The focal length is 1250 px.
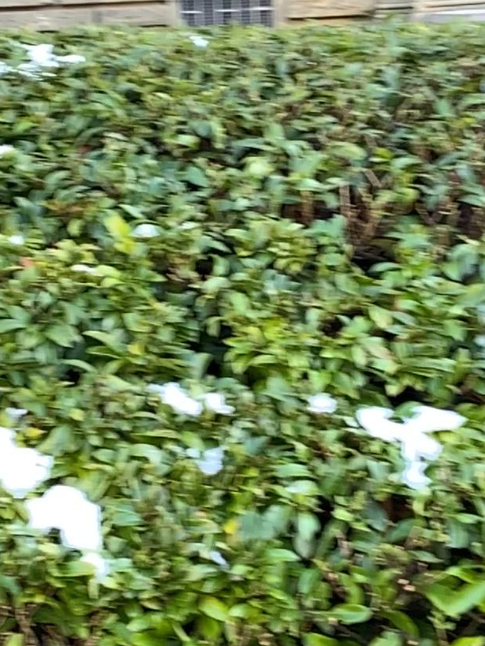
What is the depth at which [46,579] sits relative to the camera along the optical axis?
2.02 m

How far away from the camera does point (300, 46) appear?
10.8 ft

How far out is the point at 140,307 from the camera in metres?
2.42

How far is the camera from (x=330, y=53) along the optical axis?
10.6 feet

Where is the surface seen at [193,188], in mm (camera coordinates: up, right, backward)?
(294, -106, -2725)

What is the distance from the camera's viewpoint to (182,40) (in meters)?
3.40

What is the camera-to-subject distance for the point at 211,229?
104 inches

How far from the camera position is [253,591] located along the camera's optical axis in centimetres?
205

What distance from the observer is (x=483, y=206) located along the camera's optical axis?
8.86 ft

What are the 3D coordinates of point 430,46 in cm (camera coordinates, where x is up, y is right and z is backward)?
(72, 49, -325)

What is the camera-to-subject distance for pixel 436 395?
7.55ft

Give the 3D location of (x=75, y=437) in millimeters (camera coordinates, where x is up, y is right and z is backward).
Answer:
(-203, -298, -2238)
